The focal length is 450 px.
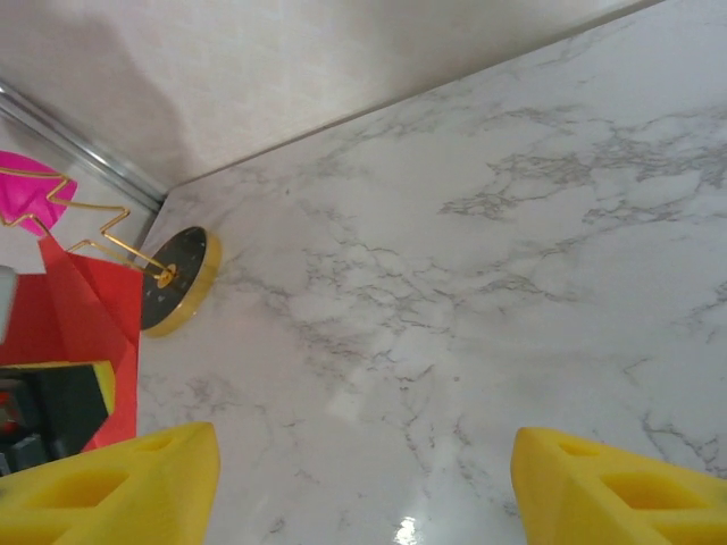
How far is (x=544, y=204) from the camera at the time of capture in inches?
12.60

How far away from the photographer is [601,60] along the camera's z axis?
35.7 cm

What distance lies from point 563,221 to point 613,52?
0.162 meters

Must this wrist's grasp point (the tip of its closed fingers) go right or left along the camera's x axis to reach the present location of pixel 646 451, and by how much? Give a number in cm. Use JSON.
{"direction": "right", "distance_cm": 13.7}

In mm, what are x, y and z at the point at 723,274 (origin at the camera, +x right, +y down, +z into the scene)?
(191, -1, 235)

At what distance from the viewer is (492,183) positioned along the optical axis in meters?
0.360

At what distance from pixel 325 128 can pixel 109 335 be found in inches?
14.84

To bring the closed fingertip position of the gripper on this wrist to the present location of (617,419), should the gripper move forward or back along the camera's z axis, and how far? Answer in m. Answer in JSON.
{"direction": "forward", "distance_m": 0.137}

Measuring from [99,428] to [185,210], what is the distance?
1.596ft

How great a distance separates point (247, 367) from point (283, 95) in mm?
325

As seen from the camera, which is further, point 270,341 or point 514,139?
point 270,341

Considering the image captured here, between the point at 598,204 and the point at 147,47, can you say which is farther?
the point at 147,47

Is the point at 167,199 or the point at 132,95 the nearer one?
the point at 132,95

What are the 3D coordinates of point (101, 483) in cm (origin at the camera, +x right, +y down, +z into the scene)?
(-4.2, 3.3, 7.2)

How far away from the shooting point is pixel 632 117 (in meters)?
0.314

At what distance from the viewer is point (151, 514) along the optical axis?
68 millimetres

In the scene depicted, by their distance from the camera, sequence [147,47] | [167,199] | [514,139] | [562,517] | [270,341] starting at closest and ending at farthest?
[562,517] → [514,139] → [270,341] → [147,47] → [167,199]

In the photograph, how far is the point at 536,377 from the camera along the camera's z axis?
0.264 m

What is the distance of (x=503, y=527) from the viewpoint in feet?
0.770

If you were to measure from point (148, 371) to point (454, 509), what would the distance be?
403 mm

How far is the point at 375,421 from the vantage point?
1.023ft

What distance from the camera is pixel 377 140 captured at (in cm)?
48.3

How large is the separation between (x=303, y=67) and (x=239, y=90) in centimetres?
10.1

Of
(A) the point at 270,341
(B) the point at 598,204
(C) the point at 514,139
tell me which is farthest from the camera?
(A) the point at 270,341

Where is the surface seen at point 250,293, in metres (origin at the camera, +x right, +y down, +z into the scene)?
(-0.120, 0.018, 0.477)

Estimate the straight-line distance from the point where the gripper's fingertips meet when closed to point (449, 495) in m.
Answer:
0.196

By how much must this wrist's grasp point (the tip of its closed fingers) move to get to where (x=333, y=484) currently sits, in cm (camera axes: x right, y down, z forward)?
(-2.1, 10.7, 21.3)
